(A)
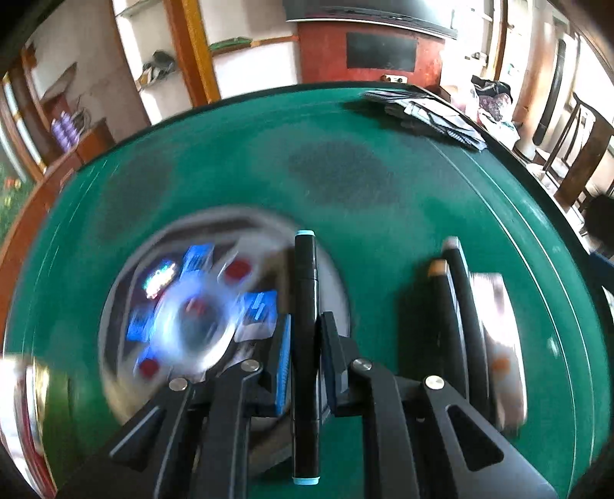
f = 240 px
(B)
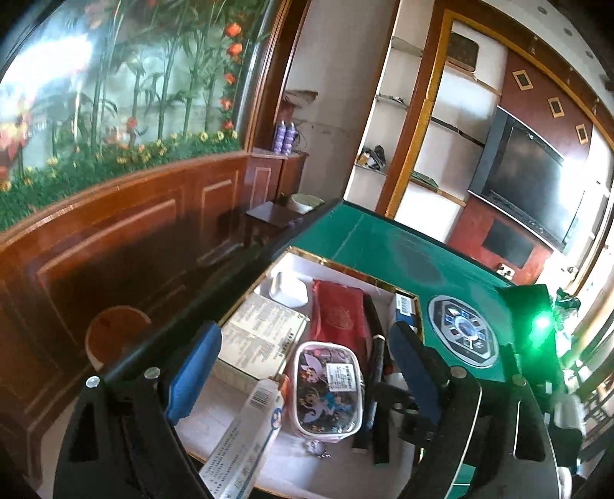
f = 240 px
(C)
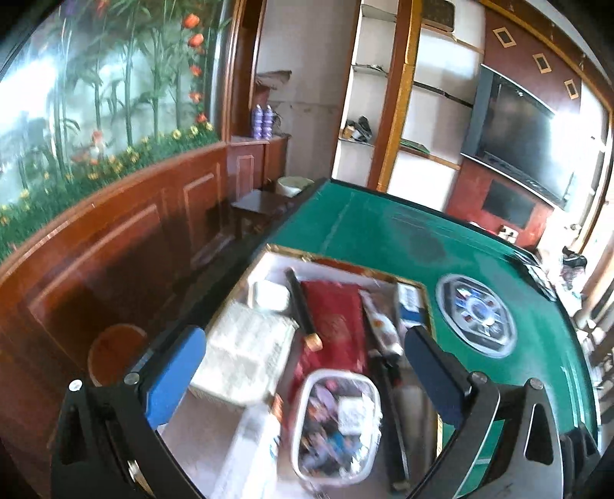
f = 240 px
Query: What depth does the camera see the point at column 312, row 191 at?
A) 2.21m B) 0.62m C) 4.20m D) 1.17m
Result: B
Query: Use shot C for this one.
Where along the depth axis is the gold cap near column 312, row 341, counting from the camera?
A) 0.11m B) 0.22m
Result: B
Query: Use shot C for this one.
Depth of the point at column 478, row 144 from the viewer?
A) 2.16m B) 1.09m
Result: B
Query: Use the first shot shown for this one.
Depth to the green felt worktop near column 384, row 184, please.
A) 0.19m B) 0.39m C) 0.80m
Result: A
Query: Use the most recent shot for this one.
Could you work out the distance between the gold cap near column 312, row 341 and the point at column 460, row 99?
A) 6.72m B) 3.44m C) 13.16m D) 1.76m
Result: D
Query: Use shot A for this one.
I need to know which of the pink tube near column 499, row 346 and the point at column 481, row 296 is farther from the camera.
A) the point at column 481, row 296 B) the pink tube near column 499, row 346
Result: A
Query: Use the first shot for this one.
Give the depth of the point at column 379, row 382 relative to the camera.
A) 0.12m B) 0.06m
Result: B
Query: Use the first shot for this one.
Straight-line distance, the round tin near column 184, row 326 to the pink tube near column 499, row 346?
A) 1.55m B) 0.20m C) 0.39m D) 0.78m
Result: B
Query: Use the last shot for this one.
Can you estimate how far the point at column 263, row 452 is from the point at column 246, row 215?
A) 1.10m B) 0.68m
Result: A
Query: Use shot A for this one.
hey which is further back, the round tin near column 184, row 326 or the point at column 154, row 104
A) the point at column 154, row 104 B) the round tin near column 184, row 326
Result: A
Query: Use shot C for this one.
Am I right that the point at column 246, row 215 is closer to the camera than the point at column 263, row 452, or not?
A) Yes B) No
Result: B
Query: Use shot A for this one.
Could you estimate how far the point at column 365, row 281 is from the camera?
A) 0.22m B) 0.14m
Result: B
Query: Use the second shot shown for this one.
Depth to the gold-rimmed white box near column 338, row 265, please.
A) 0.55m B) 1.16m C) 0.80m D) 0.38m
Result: D
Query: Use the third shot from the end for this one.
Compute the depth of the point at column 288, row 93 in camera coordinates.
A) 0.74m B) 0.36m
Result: B
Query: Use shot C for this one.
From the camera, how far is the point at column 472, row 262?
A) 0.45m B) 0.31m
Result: A
